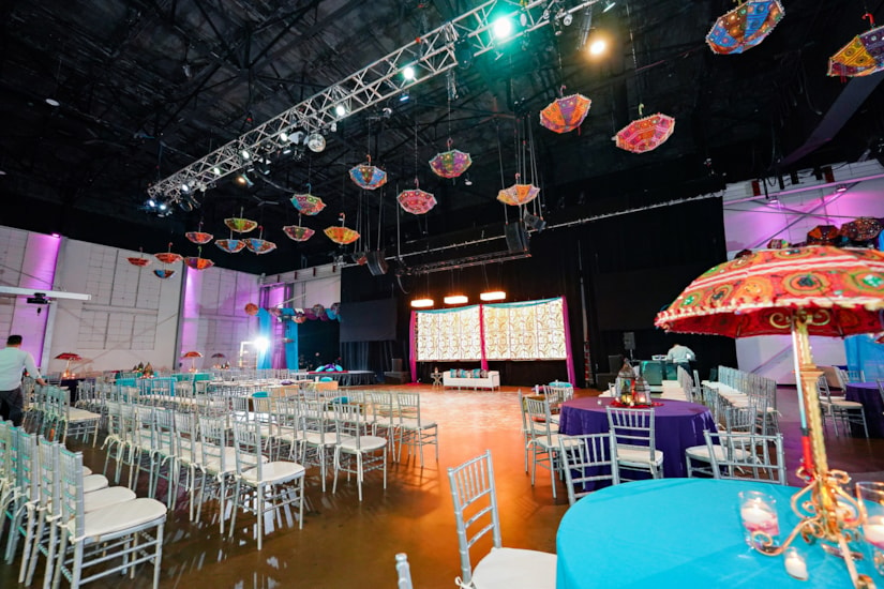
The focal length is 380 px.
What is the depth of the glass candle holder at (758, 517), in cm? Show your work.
Endpoints: (751, 490), (751, 544)
Physical size: about 17.5 cm
Apparent size = 544 - 490 = 54 px
Depth = focal length * physical size / apparent size = 380 * 17.5 / 54 = 123.1 cm
